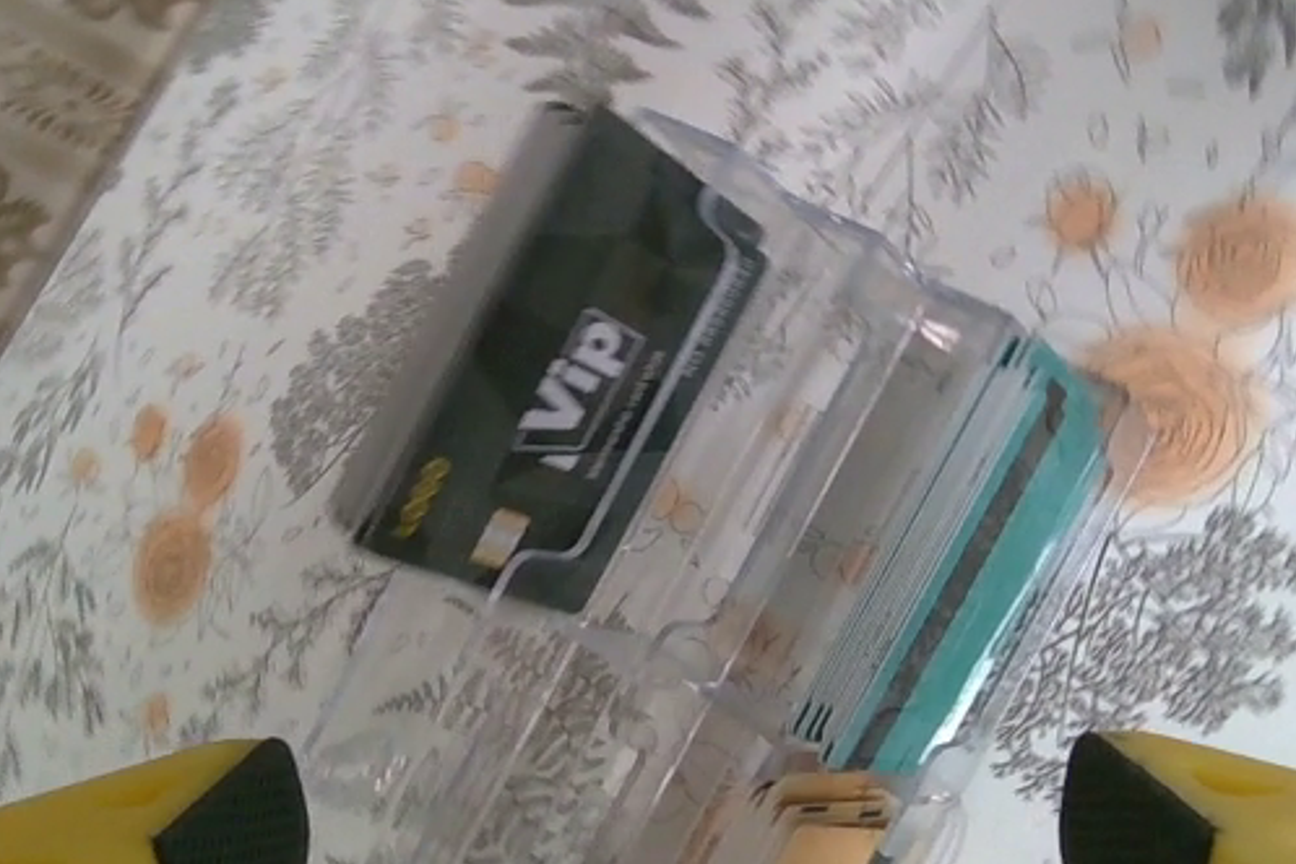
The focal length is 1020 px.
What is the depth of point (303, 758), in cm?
32.4
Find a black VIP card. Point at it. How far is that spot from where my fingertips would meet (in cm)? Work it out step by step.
Where the fingertips would meet: pixel (679, 783), depth ≈ 9.4 cm
Black VIP card: pixel (560, 404), depth ≈ 19.3 cm
Forward = object depth - fingertip depth = 19.3 - 9.4 = 9.9 cm
Right of the fingertips ≈ -2.1 cm
Down from the fingertips ≈ -3.6 cm
Straight-line distance = √(forward² + right² + down²) = √(9.9² + (-2.1)² + (-3.6)²) = 10.7 cm
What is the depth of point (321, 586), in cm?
33.5
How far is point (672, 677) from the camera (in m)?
0.28
